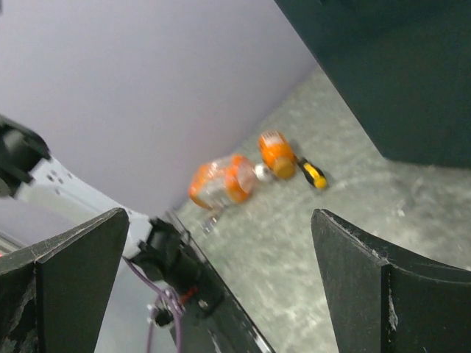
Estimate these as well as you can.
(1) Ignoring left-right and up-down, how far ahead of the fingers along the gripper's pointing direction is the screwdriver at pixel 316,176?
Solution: Roughly 0.277 meters ahead of the tips.
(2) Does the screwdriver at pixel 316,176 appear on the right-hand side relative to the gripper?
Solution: Yes.
